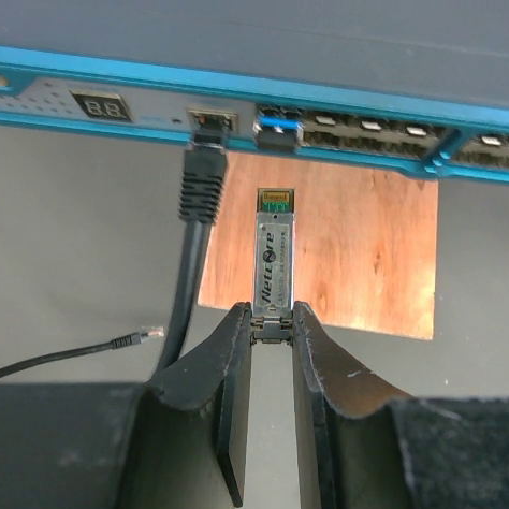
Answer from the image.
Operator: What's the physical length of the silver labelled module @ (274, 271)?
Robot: 5.3 centimeters
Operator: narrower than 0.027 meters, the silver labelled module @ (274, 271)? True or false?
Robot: True
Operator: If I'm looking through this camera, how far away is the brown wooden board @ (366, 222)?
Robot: 41.7 centimeters
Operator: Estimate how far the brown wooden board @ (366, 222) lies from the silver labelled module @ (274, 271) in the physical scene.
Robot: 29.3 centimeters
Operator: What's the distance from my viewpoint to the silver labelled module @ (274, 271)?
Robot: 14.3 centimeters
